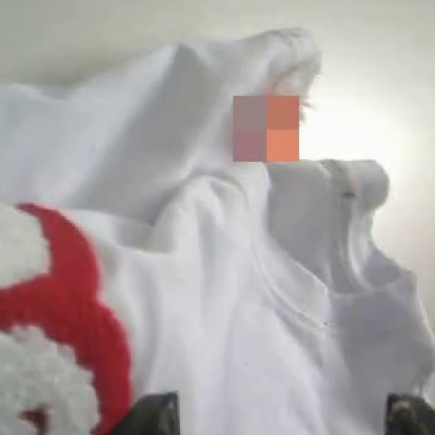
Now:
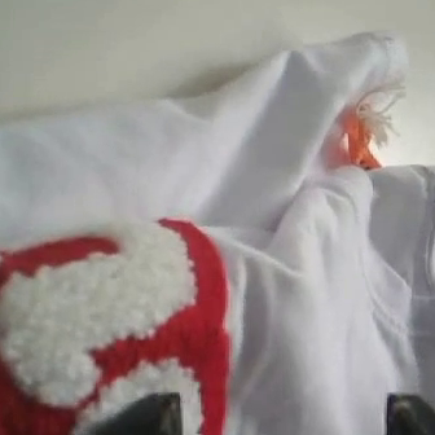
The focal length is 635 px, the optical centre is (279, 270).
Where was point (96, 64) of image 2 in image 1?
out of view
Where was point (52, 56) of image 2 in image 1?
out of view
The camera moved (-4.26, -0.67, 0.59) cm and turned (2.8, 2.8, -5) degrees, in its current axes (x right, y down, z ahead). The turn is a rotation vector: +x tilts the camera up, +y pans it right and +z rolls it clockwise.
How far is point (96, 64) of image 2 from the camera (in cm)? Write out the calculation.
Same point in image 1: out of view, so can't triangulate
Estimated depth ≈ 16.3 cm
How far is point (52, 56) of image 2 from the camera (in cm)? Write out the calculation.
Same point in image 1: out of view, so can't triangulate
Estimated depth ≈ 15.2 cm
